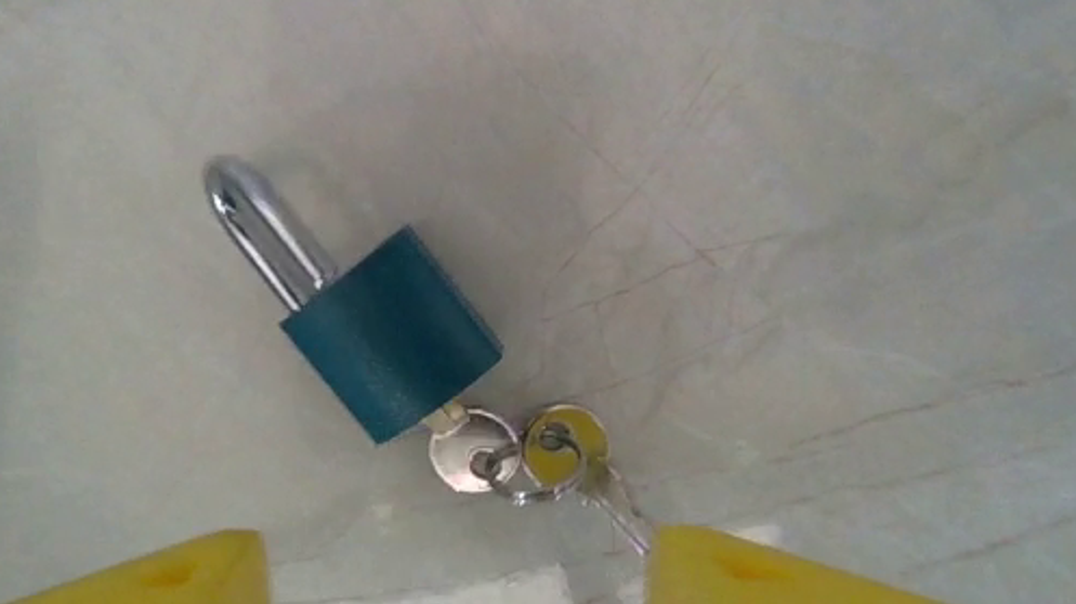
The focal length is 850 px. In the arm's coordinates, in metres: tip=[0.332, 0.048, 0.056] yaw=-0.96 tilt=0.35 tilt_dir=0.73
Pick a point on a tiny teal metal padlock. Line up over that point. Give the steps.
Tiny teal metal padlock: pixel (388, 330)
Where the gripper would land: (465, 440)
Error right in the image ~ -0.011 m
Error up in the image ~ 0.021 m
Image right, in the arm's axes = (cos(yaw), sin(yaw)) = (cos(-0.96), sin(-0.96)) = (0.574, -0.819)
Image up, in the arm's axes = (-sin(yaw), cos(yaw)) = (0.819, 0.574)
Move = error right * image right + error up * image up = -0.011 * (0.574, -0.819) + 0.021 * (0.819, 0.574) = (0.011, 0.021) m
Target = tip + move = (0.332, 0.048) + (0.011, 0.021) = (0.343, 0.069) m
Length of the move = sqrt(0.011**2 + 0.021**2) = 0.024 m
Lined up to begin with (within 0.02 m)? 0.024 >= 0.02, so no
